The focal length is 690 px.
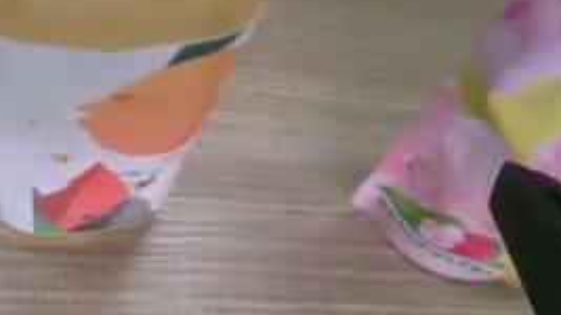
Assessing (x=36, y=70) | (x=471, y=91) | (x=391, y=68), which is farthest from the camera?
(x=391, y=68)

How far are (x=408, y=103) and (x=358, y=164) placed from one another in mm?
39

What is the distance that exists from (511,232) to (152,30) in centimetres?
7.1

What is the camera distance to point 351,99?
0.294 metres

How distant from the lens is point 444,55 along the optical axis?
0.319 m

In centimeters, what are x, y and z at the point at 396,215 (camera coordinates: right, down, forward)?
(4.2, 2.2, 26.6)

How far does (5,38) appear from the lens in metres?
0.115

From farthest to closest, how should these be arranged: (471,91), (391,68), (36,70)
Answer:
(391,68) → (471,91) → (36,70)

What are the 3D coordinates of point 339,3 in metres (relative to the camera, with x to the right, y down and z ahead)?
(0.023, -0.066, 0.312)

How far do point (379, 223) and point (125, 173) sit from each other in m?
0.127

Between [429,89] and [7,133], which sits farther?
[429,89]

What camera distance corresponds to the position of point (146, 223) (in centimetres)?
24.0

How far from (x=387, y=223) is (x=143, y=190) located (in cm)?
11.1

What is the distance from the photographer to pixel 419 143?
235mm

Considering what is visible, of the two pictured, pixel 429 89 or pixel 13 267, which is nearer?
pixel 13 267

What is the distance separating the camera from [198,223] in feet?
0.818

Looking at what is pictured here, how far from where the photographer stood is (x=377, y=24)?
314 millimetres

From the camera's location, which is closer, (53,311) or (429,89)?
(53,311)

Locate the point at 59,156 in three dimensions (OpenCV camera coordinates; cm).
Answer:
(-5.3, 0.0, 15.9)

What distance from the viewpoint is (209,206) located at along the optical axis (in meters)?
0.253

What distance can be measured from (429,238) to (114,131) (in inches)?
5.83

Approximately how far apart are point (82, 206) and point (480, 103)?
118mm

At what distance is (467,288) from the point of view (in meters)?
0.276
